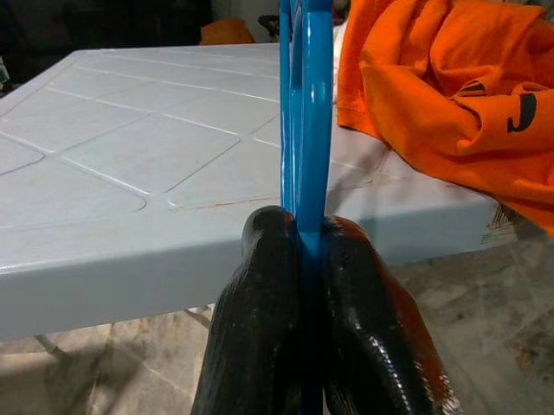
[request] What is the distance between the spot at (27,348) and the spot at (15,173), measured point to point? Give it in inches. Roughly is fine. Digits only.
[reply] 35
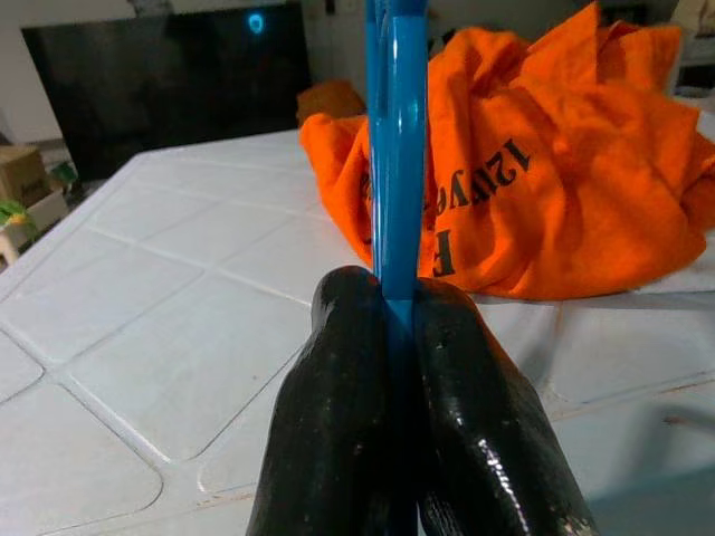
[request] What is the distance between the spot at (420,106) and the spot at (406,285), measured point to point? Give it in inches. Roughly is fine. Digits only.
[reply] 1
